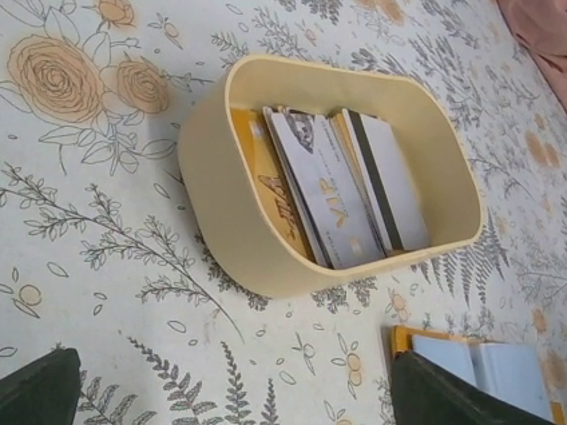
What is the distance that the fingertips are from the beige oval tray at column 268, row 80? 163 millimetres
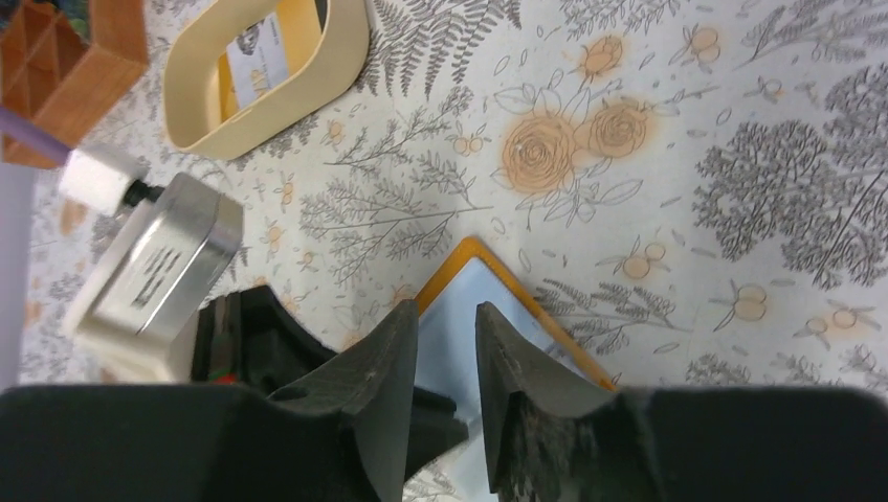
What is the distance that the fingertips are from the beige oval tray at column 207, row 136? 265 millimetres
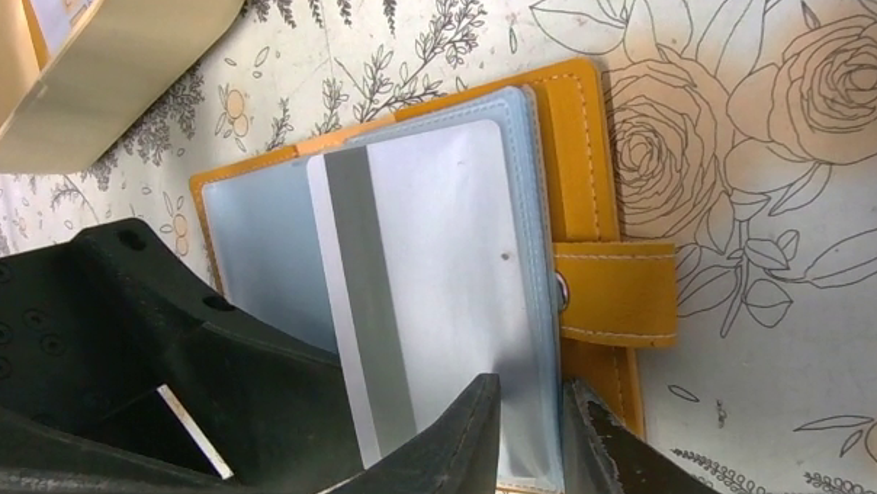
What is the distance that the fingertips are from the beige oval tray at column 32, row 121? 205 millimetres
